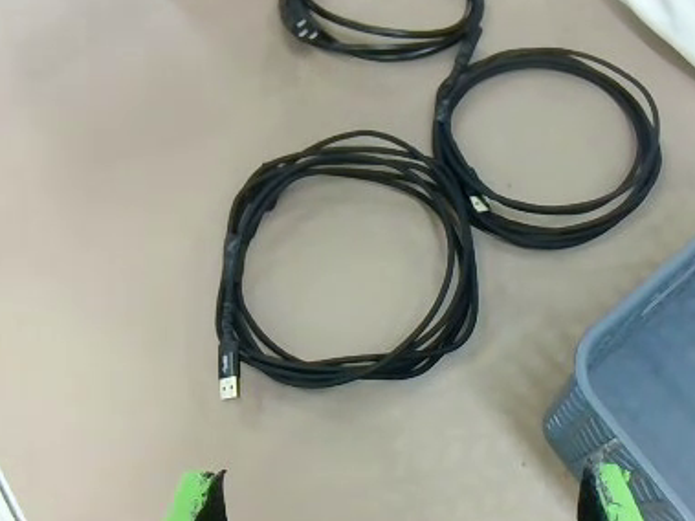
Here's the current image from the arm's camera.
### I want to know how far the spot at (226, 186) is from the camera. Report lengths in millimetres. Format: JSON
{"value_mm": 458}

### Tell me if the spot at (437, 336) is nearer to the camera than 800 mm. Format: JSON
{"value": true}

### I'm wondering how far the spot at (437, 336) is from the spot at (386, 26). Report lengths in millimetres. Format: JSON
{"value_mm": 263}

### Estimate the distance between the camera and the spot at (226, 287). Report lengths in millimetres. Format: JSON
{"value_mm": 405}

### From this vantage point, how far off is the spot at (180, 144)? Report lengths in millimetres. Format: JSON
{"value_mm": 475}

### Can you tell how far the spot at (386, 26) is from the camera? Report lengths in millimetres. Format: JSON
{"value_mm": 509}

### depth of the spot at (611, 109)
Report lengths in millimetres. Format: JSON
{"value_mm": 465}

### distance the spot at (226, 287) and the spot at (611, 109)
Report lengths in millimetres. Format: JSON
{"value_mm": 309}

